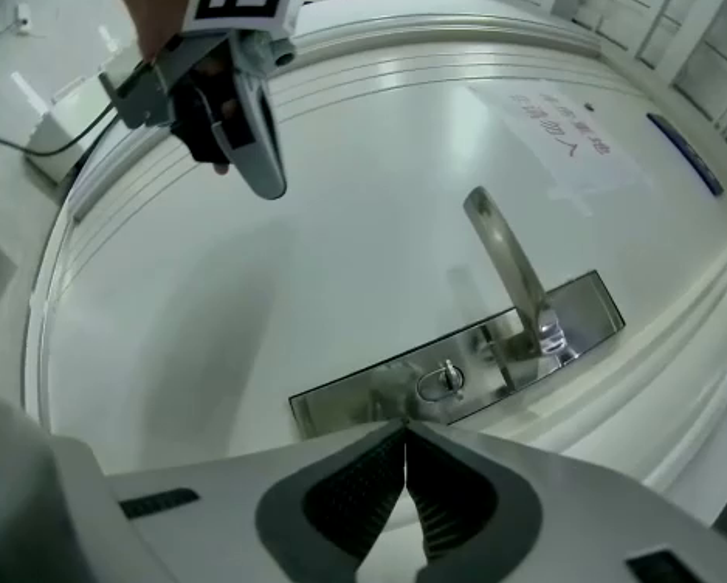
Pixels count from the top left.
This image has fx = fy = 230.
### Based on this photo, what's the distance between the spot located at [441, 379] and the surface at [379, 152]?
29.1 cm.

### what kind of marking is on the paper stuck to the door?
it has reddish handwritten characters on it, which look like chinese.

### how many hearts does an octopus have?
an octopus has three hearts.

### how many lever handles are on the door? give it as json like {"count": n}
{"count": 1}

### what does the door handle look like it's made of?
shiny metal, maybe stainless steel

